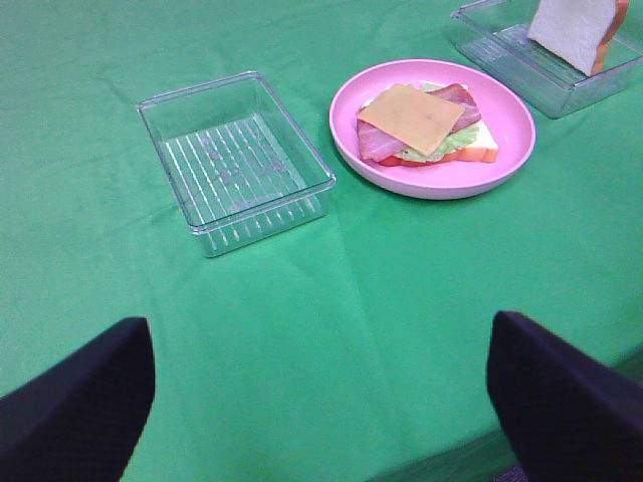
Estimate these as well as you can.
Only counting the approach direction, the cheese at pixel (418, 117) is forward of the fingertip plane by 42.0 cm.
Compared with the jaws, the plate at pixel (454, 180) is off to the right.
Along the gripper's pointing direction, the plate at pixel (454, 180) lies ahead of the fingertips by 37.5 cm.
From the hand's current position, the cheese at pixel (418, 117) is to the right.
